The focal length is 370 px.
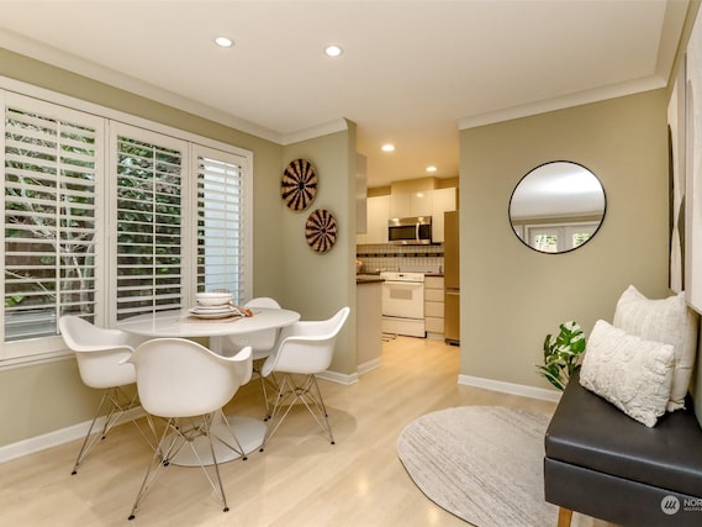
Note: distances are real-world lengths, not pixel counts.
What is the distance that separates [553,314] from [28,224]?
3.81 m

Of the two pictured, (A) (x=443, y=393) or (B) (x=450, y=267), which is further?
(B) (x=450, y=267)

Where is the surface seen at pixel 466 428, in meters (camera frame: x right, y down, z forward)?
(0.81, 1.15, 2.59)

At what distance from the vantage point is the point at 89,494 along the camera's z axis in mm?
1936

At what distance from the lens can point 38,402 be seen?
2404 mm

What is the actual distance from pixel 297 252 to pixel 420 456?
94.4 inches

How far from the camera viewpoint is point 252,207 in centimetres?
378

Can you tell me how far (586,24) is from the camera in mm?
2101

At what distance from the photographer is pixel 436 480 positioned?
6.59 ft

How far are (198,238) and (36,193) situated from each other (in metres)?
1.12

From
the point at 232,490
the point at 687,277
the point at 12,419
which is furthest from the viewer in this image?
the point at 12,419

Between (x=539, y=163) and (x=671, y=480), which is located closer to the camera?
(x=671, y=480)

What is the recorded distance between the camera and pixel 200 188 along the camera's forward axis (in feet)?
10.8

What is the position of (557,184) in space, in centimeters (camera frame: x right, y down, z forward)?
(170, -65, 306)

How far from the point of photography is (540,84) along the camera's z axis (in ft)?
9.26

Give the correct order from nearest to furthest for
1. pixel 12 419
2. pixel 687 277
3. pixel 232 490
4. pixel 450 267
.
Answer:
pixel 687 277 < pixel 232 490 < pixel 12 419 < pixel 450 267

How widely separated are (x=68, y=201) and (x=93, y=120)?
605 millimetres

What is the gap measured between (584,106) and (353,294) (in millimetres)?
2530

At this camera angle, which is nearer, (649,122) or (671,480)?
(671,480)

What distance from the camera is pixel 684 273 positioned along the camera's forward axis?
180 cm

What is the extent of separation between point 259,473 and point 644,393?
1.93 metres

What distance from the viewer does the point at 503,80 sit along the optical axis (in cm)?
276

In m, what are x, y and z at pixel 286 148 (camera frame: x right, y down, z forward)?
(-0.70, -1.26, 4.13)
